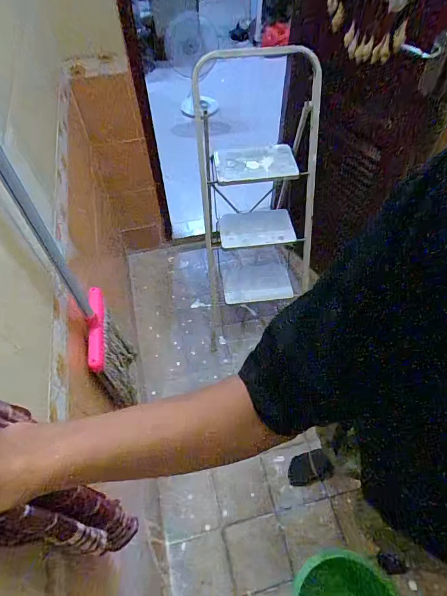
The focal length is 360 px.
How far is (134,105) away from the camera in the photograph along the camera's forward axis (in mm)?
1278

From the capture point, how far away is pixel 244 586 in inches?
45.99

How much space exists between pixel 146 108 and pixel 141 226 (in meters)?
0.620

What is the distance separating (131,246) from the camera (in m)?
1.867

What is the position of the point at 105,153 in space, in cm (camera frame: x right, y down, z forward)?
(-49.6, -60.7, 150.2)

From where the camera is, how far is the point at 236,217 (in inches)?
56.39

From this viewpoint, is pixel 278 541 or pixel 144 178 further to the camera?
pixel 144 178

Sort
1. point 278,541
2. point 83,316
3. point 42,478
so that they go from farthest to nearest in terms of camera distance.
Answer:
point 278,541 > point 83,316 > point 42,478

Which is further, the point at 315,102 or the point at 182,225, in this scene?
the point at 182,225

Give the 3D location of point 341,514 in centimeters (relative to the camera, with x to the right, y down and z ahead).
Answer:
(41.4, 76.1, 125.8)

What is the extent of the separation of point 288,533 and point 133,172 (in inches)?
60.41

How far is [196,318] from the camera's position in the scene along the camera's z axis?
5.629 feet

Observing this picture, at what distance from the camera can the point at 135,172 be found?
1574 mm

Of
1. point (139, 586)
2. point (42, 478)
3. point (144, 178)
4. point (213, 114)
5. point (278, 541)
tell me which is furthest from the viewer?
point (213, 114)

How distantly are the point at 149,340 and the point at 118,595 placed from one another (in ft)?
2.900

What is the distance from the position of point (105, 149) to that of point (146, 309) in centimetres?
71.1

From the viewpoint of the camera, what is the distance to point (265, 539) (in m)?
1.239

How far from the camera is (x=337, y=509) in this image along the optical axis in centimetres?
126.6

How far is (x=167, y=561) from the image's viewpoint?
1.167 meters

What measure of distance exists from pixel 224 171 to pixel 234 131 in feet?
3.913

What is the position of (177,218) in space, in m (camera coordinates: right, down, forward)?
(-0.249, -0.433, 1.942)

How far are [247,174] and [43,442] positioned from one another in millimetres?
1214

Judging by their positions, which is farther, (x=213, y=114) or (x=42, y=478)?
(x=213, y=114)
